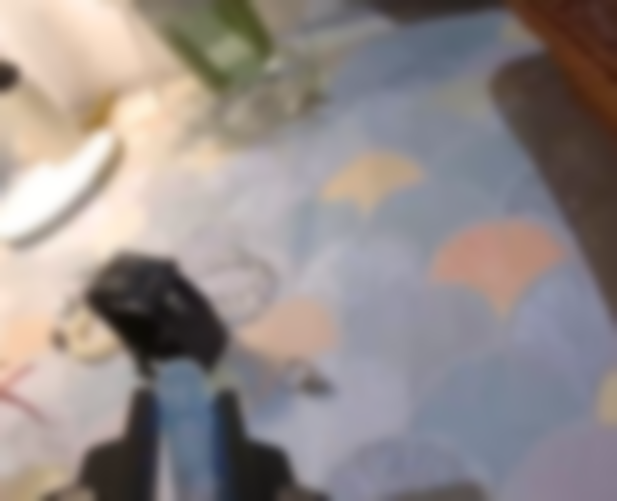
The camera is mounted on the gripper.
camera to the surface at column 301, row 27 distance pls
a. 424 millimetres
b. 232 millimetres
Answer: a
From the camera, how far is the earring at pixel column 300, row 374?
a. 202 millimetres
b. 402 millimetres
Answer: a
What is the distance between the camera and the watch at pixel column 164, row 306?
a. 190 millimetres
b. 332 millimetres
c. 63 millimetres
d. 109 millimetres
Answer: a
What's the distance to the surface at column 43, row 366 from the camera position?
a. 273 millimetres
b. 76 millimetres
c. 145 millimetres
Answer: a
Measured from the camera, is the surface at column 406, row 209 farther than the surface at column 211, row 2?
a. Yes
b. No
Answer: b
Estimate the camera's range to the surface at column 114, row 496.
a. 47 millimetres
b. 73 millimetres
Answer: b
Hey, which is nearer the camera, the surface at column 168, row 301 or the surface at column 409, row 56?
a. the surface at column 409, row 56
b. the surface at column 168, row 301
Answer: b
